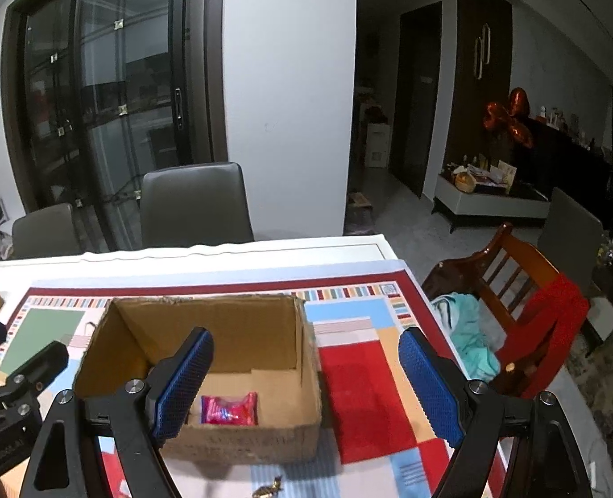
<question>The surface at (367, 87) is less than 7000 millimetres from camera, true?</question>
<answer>yes</answer>
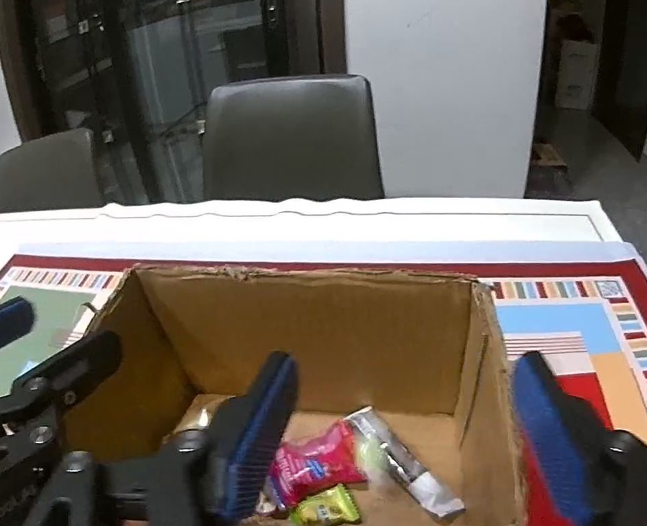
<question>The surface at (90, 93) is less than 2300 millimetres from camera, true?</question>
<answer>yes</answer>
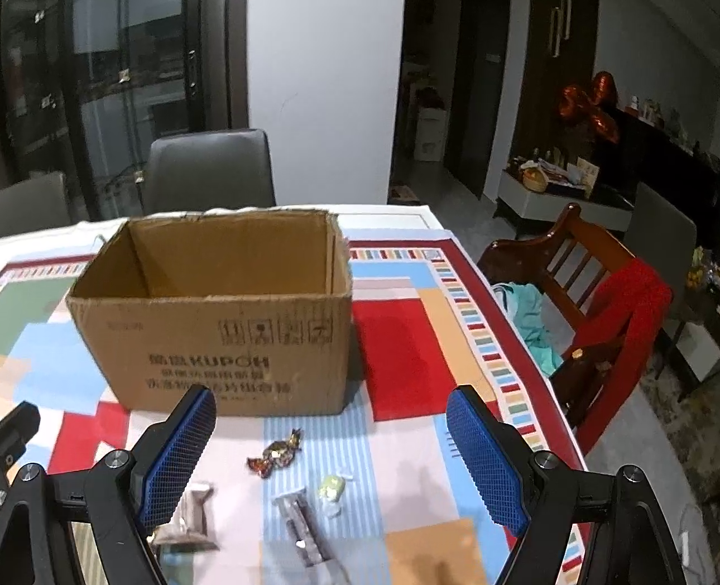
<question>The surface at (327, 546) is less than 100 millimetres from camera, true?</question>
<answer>no</answer>
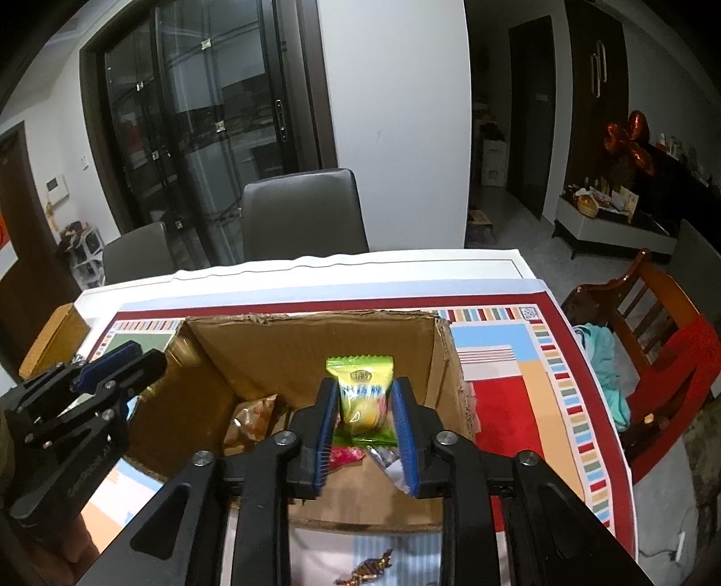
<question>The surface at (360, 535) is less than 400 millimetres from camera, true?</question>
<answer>yes</answer>
